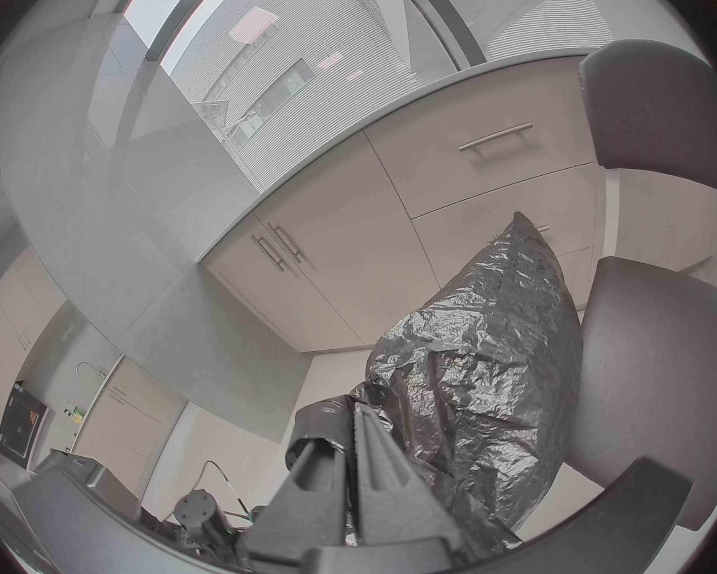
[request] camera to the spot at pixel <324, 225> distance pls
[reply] 54.4 cm
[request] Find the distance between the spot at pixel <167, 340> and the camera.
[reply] 56.8 cm
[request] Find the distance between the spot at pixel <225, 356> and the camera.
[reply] 74.7 cm
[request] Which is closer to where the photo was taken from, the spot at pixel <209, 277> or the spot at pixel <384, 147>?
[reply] The spot at pixel <384, 147>
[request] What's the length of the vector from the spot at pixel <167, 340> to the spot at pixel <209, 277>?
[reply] 31.4 cm
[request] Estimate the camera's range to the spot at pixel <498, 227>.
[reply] 43.6 cm
